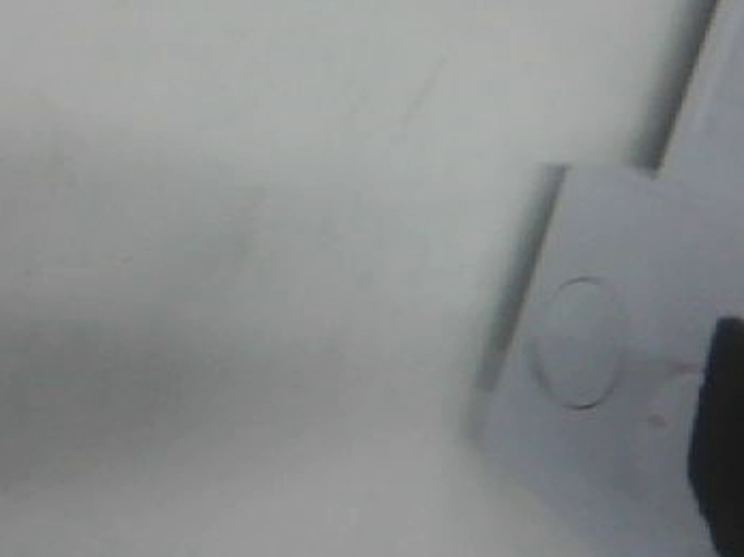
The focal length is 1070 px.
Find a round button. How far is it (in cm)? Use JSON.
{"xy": [584, 324], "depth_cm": 30.7}
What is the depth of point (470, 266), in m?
0.334
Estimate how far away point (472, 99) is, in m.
0.319
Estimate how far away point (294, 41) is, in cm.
29.2
